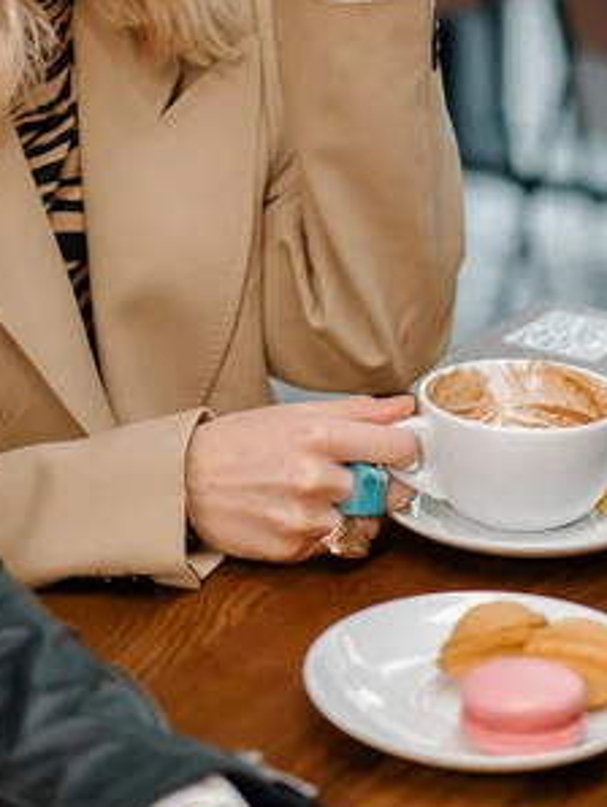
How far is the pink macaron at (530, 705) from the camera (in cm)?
125.7
